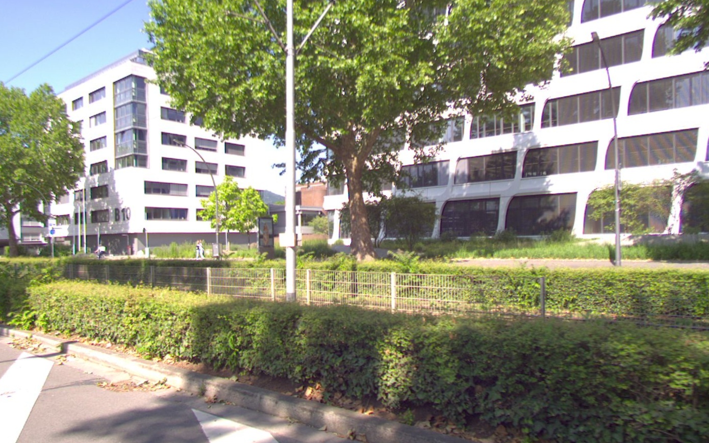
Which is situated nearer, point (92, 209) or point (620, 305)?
point (620, 305)

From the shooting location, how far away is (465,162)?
44.0 m

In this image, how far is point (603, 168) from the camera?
37.5m

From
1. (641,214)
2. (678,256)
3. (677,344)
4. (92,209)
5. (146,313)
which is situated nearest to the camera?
(146,313)

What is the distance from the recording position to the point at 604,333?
25.1 ft

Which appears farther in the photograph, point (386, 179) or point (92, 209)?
point (92, 209)

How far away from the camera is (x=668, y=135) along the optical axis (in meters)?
35.4

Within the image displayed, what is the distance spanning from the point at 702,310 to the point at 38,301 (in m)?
11.4

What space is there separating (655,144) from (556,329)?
110 ft

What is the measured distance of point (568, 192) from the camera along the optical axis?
3878cm

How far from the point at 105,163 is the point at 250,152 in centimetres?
2100

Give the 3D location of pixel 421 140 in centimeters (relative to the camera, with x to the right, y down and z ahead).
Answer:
(385, -457, 3008)

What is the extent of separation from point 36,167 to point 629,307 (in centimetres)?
6055

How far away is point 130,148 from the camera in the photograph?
210ft

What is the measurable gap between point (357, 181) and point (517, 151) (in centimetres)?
1863

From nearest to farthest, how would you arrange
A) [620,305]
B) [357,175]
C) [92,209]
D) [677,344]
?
1. [677,344]
2. [620,305]
3. [357,175]
4. [92,209]

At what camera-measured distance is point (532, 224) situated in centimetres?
4048

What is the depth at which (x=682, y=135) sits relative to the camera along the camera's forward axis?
3487cm

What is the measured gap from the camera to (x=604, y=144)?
3742 cm

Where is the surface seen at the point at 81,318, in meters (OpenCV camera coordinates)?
(-4.15, 1.44, 7.46)

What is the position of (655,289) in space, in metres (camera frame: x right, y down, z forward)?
(5.34, 1.19, 9.38)

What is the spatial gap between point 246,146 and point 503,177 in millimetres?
46842

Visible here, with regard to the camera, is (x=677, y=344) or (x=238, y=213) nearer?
(x=677, y=344)
